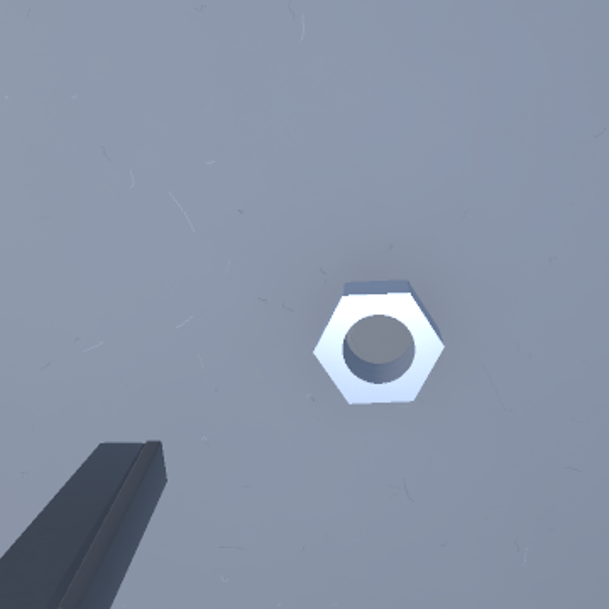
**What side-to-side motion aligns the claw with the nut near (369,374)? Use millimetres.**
left by 16 mm

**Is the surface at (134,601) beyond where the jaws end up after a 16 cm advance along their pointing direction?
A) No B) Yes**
A) No

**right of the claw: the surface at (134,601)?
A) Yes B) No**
B) No

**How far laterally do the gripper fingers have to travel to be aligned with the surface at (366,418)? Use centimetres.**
left by 1.7 cm

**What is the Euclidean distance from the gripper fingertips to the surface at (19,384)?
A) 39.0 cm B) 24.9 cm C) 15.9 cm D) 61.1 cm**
C) 15.9 cm

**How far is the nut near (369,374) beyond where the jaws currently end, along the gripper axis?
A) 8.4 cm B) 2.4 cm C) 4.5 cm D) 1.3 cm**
A) 8.4 cm

